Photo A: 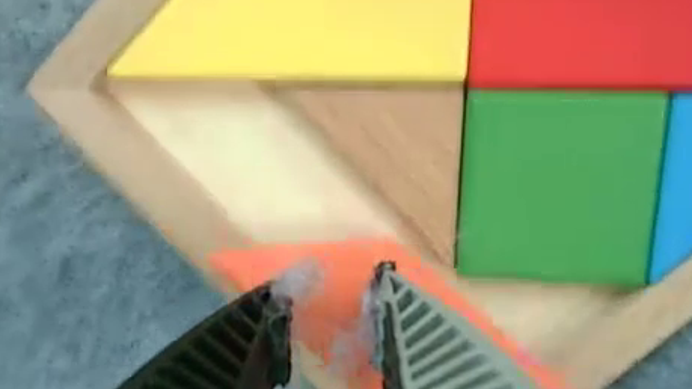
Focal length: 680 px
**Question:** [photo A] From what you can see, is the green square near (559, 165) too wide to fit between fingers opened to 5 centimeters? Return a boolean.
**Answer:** False

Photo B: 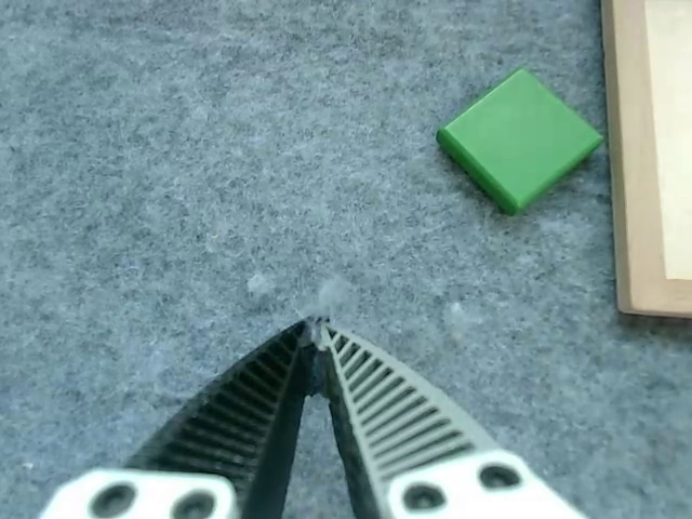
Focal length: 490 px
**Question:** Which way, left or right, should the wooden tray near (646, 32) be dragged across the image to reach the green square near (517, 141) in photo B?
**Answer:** left

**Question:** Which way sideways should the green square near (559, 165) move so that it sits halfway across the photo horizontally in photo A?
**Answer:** left

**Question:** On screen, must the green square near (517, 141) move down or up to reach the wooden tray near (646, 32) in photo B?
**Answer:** up

